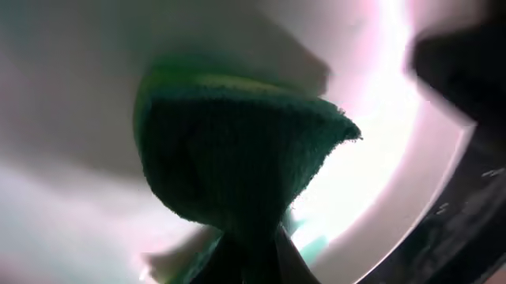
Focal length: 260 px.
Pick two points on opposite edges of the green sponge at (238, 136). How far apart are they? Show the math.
Physical size ≈ 5.1 cm
Opposite edges: (199, 222), (264, 81)
Size in pixels = √((264 − 199)² + (222 − 81)²) = 155 px
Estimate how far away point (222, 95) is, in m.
0.076
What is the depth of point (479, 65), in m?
0.076
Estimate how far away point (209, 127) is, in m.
0.075
